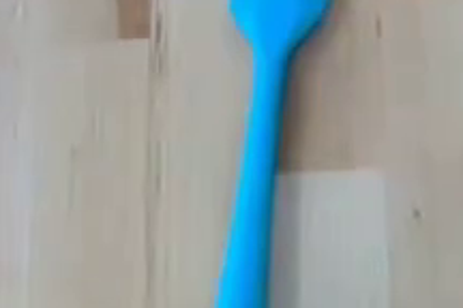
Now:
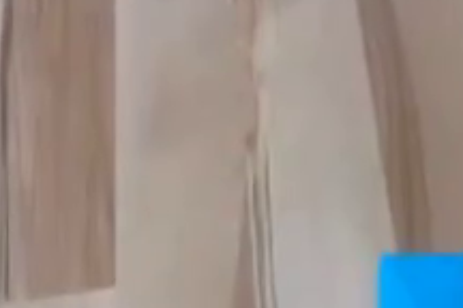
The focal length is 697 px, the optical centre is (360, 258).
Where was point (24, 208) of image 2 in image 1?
out of view
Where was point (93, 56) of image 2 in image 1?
out of view
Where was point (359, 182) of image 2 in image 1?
out of view
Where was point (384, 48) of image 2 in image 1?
out of view
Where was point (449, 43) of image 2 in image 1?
out of view
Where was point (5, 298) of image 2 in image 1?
out of view
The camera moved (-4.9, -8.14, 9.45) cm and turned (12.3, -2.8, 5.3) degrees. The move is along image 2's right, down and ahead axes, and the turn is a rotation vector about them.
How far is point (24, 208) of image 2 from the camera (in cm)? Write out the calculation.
In image 1: out of view, so can't triangulate
Estimated depth ~ 23.8 cm
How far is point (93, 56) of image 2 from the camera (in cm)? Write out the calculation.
In image 1: out of view, so can't triangulate
Estimated depth ~ 26.1 cm
